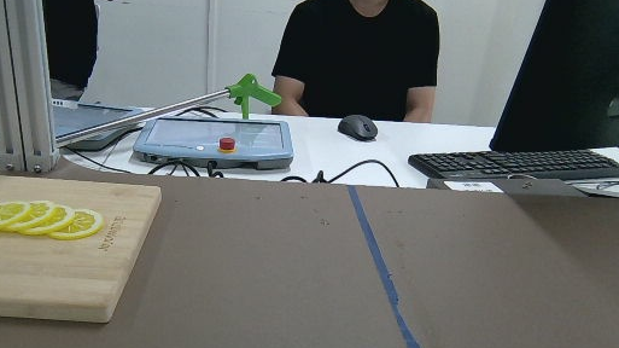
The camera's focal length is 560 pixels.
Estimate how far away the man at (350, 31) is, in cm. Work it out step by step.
Actual size ~ 43.9 cm
Endpoints: (286, 28), (438, 36)
Size in the image = sqrt((438 - 286)**2 + (36 - 28)**2) = 152 px
Depth = focal length * actual size / size in the image = 560 * 43.9 / 152 = 161.7 cm
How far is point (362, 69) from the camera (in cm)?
162.3
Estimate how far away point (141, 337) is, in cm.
42.2
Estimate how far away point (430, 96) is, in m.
1.635
